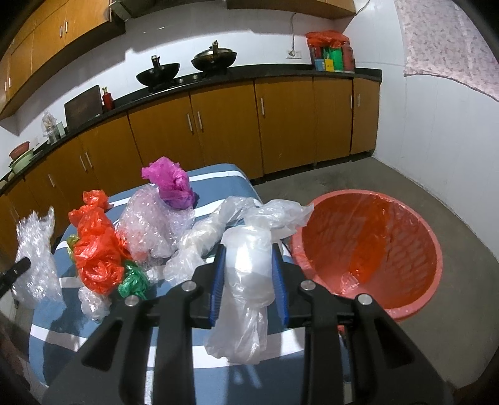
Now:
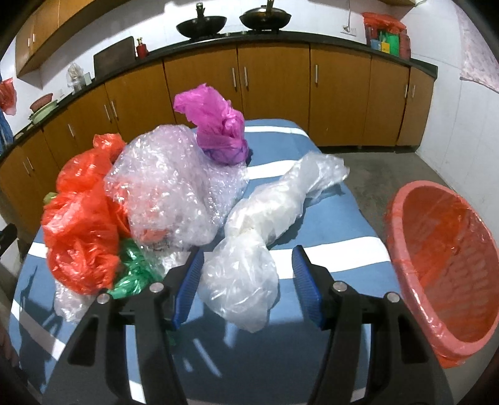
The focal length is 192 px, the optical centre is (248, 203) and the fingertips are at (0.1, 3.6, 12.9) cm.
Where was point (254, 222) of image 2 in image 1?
[192, 241]
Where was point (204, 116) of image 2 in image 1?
[161, 180]
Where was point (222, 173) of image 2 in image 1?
[177, 216]
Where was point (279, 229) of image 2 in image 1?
[208, 244]
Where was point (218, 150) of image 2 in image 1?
[173, 200]
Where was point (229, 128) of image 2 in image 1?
[178, 185]
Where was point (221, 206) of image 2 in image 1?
[177, 237]
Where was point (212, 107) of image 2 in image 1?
[166, 173]
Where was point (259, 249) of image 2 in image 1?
[194, 255]
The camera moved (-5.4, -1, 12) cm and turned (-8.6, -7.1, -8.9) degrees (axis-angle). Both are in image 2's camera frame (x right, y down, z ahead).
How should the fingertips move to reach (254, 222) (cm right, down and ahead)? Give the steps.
Match in image 1: (192, 241)
Lens distortion: too large to triangulate
Estimated depth ≈ 14.1 cm
Right of the camera = (x - centre x) × depth / focal length = (254 - 248) × 14.1 / 192 = 0.4 cm
Down from the camera = (y - centre y) × depth / focal length = (222 - 203) × 14.1 / 192 = 1.4 cm
Offset = (right, down, depth) - fingertips = (0.4, 1.4, 14.1) - (0.1, 3.6, 12.9) = (0.3, -2.2, 1.2) cm
Between the fingers? no
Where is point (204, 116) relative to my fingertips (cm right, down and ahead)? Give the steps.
Match in image 1: (161, 180)
Lens distortion: too large to triangulate
Estimated depth ≈ 19.0 cm
Right of the camera ≈ -4.8 cm
Down from the camera ≈ -9.5 cm
Offset = (right, down, depth) - fingertips = (-4.8, -9.5, 19.0) - (0.1, 3.6, 12.9) = (-4.9, -13.1, 6.1) cm
Between the fingers? no
